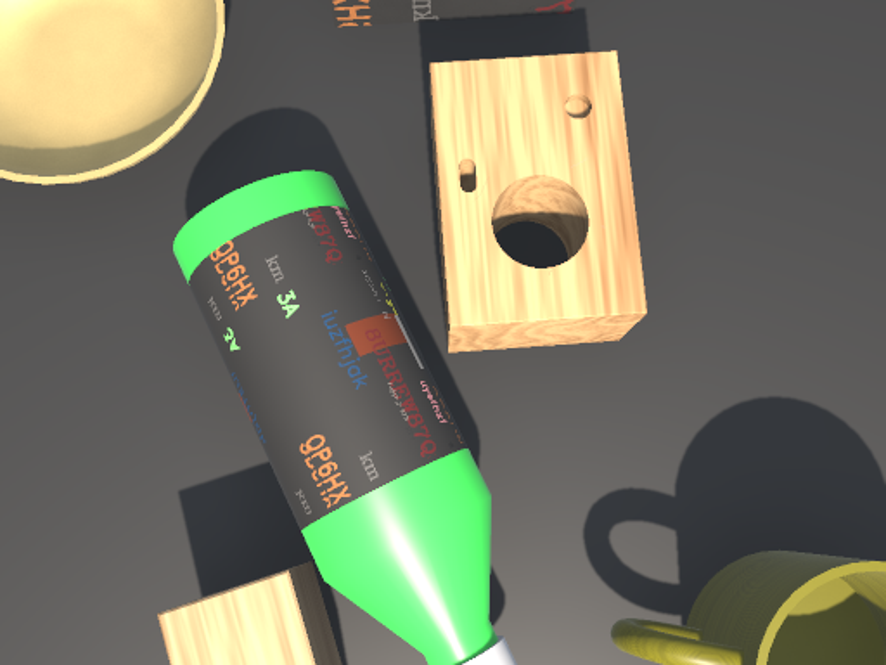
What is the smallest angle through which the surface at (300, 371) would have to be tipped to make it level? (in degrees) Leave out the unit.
13

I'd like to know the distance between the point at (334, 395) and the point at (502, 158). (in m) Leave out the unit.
0.11

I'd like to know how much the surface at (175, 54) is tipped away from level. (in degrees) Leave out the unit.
26

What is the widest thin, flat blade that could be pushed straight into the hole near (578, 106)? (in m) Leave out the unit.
0.01

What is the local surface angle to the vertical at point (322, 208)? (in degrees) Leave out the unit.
44

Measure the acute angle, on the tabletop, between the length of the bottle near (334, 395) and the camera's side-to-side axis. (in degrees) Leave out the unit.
64

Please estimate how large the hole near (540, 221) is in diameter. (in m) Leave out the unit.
0.04

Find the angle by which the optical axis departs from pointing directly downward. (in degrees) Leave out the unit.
11

